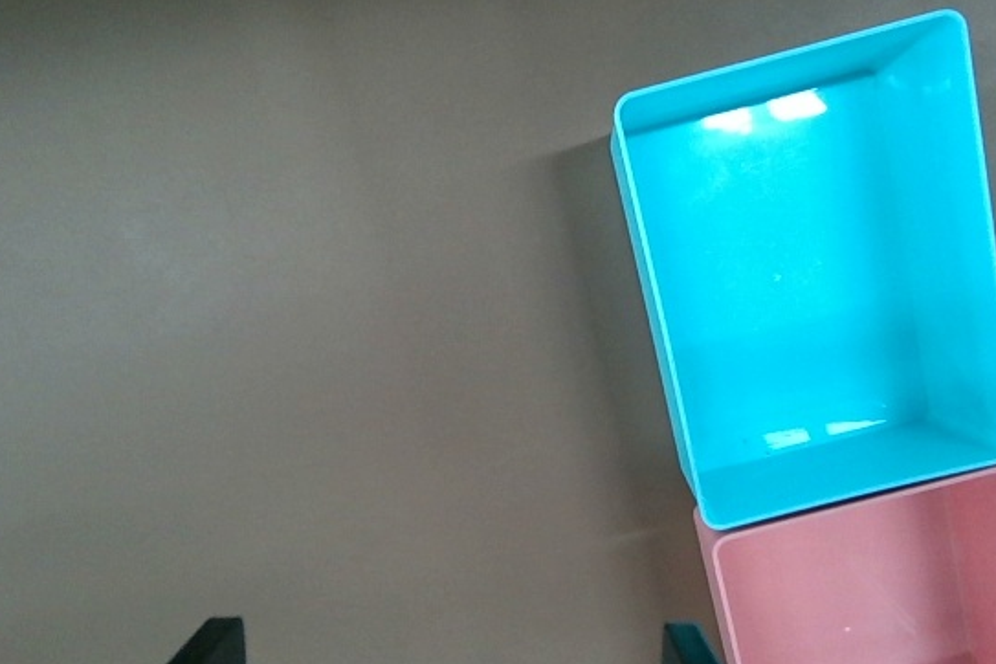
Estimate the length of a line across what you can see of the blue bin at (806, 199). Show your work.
Actual span ≈ 32.3 cm
Edge pixels: (781, 54), (878, 491)
Span in pixels = sqrt((878 - 781)^2 + (491 - 54)^2) = 448 px
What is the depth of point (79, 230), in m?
0.590
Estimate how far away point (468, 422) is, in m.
0.616
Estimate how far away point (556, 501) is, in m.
0.628
